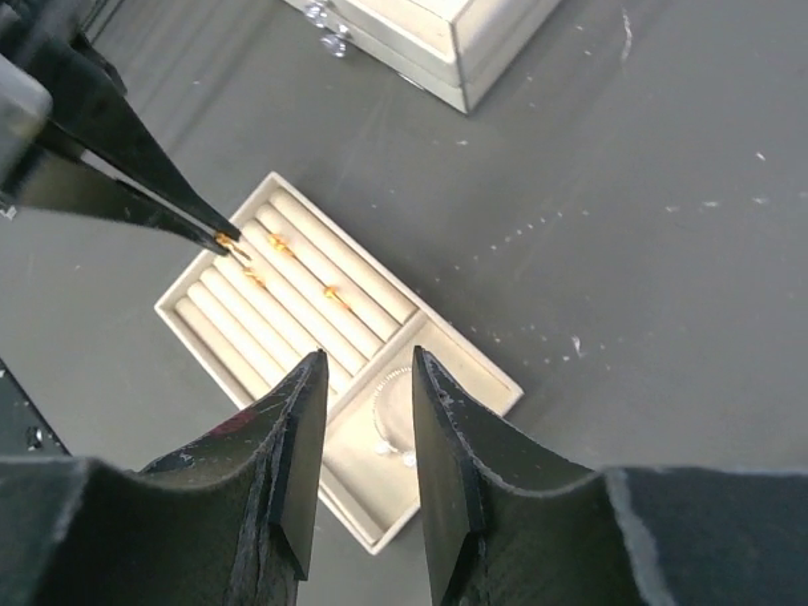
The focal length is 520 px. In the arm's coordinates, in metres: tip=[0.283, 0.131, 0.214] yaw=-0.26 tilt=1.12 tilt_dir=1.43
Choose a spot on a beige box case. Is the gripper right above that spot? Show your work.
Beige box case: pixel (449, 27)
Spot straight below the gripper: (443, 393)
Gap right in the picture: about 0.018 m
Gap up in the picture: about 0.195 m
Picture right, in the arm's axes = (cos(yaw), sin(yaw)) = (cos(-0.26), sin(-0.26)) = (0.966, -0.257)
Picture up, in the arm's axes = (-sin(yaw), cos(yaw)) = (0.257, 0.966)
Move = gap right * picture right + gap up * picture up = 0.018 * (0.966, -0.257) + 0.195 * (0.257, 0.966) = (0.068, 0.184) m
New position = tip + move = (0.283, 0.131) + (0.068, 0.184) = (0.351, 0.315) m
Distance to move = sqrt(0.068^2 + 0.184^2) = 0.196 m
Lined up (within 0.02 m)? 0.196 >= 0.02, so no
